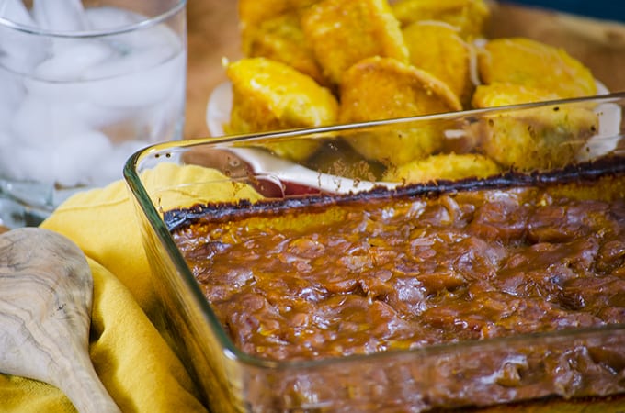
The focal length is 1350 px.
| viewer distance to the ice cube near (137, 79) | 660 millimetres. |
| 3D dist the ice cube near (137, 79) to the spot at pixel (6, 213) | 93 millimetres. |
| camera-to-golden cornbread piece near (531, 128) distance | 604 millimetres. |
